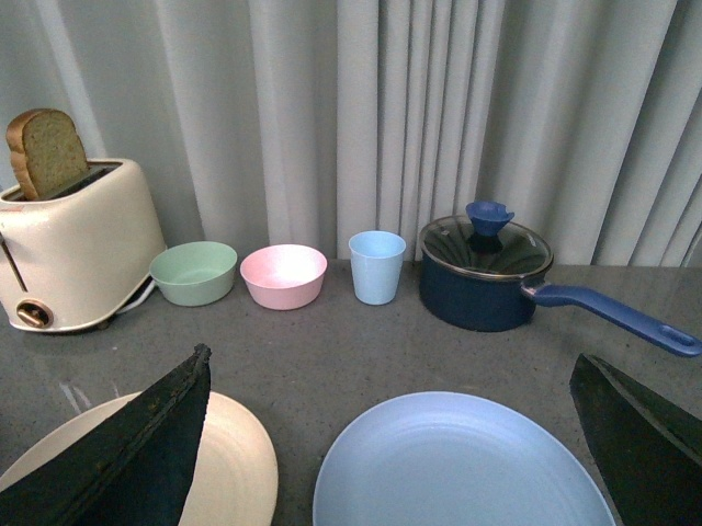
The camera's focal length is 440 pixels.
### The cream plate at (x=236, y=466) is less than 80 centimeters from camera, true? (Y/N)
Y

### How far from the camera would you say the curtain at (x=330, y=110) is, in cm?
~60.1 centimeters

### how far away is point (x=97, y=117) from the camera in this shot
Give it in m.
~0.581 meters

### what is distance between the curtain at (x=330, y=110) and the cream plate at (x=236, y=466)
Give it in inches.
~18.0 inches

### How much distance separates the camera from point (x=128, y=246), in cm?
~57.0 centimeters

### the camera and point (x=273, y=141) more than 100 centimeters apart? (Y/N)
N

